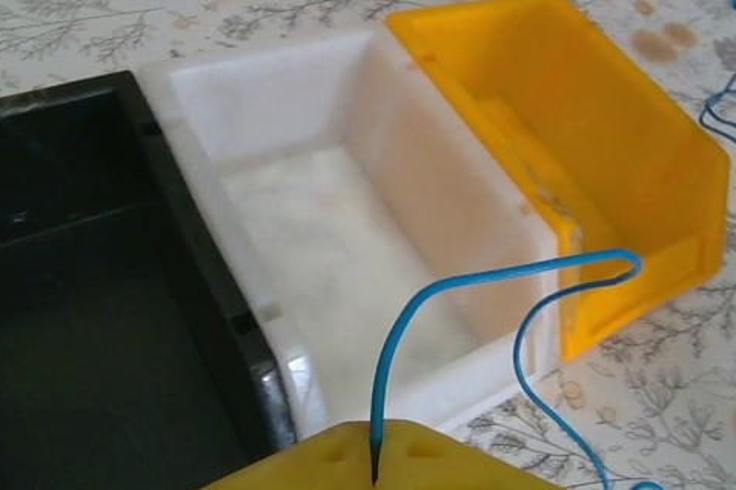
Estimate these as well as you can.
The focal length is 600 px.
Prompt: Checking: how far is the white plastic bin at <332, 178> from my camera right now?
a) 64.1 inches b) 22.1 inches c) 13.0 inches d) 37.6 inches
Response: c)

